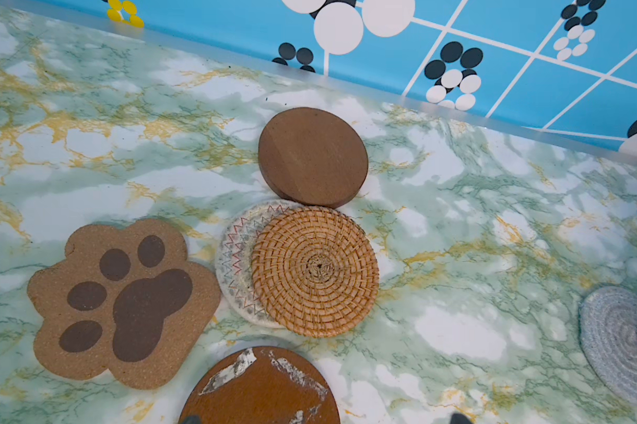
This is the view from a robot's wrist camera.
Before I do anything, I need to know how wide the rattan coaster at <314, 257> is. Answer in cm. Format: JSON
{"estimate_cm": 10.4}

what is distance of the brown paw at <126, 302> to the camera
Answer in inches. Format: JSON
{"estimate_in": 10.0}

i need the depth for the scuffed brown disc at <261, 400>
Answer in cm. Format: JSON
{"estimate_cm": 24.4}

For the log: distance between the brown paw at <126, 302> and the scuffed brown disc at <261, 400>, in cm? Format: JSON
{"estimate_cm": 11.9}

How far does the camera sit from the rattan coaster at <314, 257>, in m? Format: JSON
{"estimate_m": 0.294}

